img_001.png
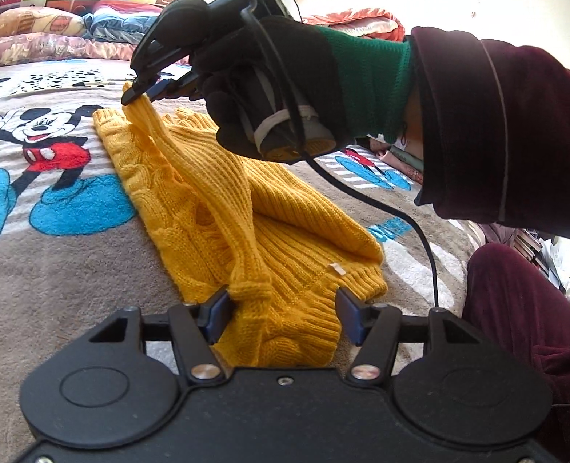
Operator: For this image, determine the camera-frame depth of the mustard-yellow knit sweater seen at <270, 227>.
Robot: 9.3 inches from the camera.
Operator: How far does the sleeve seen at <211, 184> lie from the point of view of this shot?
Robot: It's roughly 6.9 inches from the lens.
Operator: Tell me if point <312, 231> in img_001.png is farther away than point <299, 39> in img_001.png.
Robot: yes
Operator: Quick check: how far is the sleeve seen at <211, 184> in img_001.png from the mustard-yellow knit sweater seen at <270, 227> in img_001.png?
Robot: It's about 3.0 inches.
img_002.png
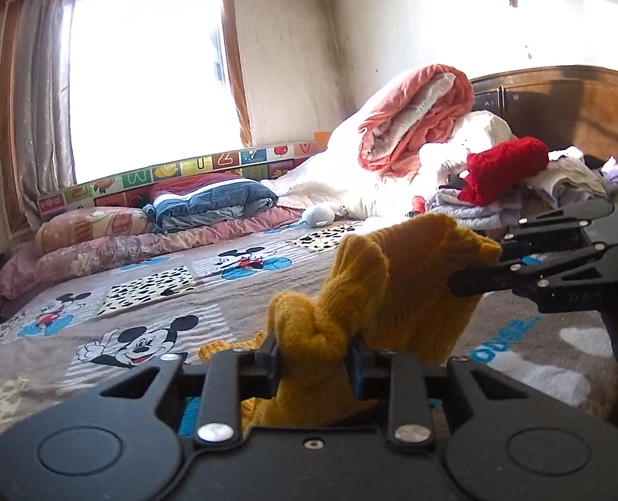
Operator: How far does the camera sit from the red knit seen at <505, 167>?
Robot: Depth: 23.9 inches.
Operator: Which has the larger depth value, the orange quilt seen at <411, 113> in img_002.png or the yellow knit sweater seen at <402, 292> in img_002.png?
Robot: the orange quilt
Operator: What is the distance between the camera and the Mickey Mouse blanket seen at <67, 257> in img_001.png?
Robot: Around 5.4 inches.
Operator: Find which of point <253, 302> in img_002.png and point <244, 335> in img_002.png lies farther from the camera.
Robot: Point <253, 302> in img_002.png is deeper.
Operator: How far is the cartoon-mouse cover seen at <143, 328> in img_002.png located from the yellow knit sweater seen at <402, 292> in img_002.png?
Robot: About 21.2 inches, straight-line.
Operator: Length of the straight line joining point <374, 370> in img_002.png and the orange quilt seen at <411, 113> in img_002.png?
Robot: My estimate is 46.2 inches.
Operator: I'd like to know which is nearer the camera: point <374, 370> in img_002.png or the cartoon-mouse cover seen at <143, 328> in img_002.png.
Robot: Looks like point <374, 370> in img_002.png.
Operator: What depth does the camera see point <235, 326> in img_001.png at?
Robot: I'd say 5.3 inches.
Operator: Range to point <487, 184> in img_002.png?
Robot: Estimated at 24.8 inches.
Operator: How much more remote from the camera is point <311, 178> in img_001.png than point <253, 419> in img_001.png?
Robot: Just about 14.0 inches.
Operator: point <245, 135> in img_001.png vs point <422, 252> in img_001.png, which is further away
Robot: Point <422, 252> in img_001.png lies farther out.
